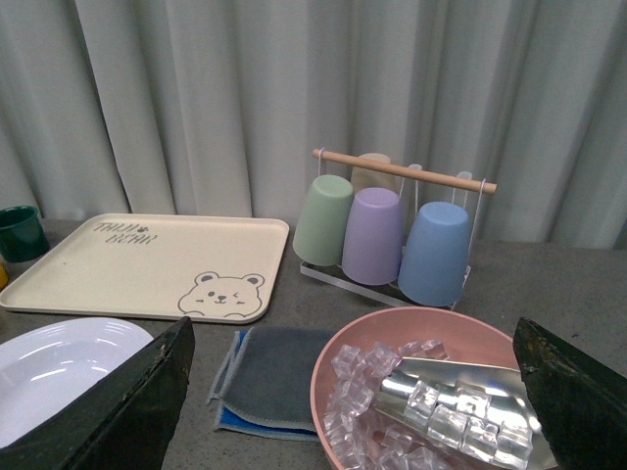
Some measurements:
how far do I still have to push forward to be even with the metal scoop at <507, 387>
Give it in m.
0.129 metres

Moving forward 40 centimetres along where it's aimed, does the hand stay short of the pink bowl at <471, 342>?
No

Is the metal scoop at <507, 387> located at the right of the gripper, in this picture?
Yes

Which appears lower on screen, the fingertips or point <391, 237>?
The fingertips

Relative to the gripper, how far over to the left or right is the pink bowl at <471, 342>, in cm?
Right by 14.3 centimetres

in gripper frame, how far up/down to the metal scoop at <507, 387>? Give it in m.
Down by 0.181 metres

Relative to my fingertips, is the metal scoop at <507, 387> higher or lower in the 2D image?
Lower

